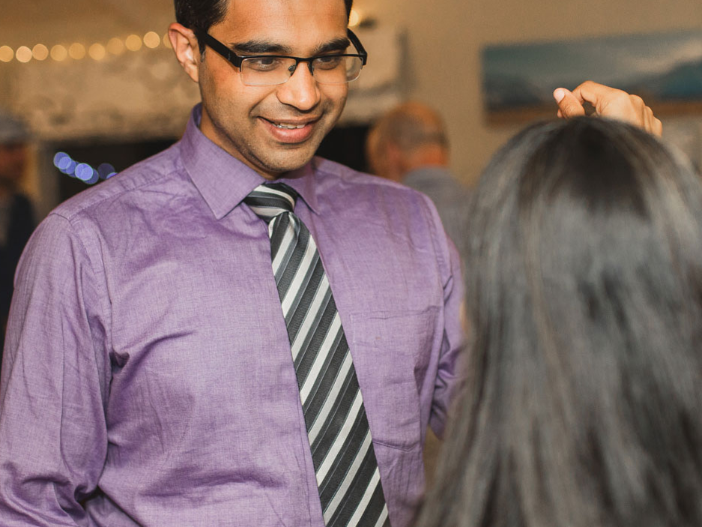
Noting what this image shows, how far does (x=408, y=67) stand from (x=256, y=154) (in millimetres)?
4712

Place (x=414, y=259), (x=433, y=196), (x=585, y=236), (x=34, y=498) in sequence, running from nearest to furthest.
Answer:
1. (x=585, y=236)
2. (x=34, y=498)
3. (x=414, y=259)
4. (x=433, y=196)

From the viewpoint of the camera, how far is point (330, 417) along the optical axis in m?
1.23

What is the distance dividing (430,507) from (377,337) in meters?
0.48

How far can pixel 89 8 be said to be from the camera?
638 centimetres

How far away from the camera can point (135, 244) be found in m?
1.22

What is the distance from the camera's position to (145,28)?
6.24 meters

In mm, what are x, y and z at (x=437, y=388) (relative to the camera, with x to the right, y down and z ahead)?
(114, 165, 1435)

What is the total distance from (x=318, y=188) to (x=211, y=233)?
205mm

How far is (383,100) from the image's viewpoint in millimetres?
5749

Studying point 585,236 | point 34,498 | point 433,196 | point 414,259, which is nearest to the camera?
point 585,236

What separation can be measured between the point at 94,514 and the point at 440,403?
467 mm

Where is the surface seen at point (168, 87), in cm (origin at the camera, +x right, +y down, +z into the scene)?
(-101, -98, 614)

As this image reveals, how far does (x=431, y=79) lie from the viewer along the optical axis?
584 cm

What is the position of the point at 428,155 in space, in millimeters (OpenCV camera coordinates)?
(226, -314, 3188)

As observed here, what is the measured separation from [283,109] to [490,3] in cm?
468

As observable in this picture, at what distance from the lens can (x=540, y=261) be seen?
0.78 meters

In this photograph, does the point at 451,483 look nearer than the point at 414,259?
Yes

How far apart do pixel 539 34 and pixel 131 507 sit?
15.7ft

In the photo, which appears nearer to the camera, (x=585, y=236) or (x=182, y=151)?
(x=585, y=236)

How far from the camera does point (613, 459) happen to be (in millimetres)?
776

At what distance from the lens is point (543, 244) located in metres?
0.78

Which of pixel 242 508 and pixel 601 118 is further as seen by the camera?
pixel 242 508
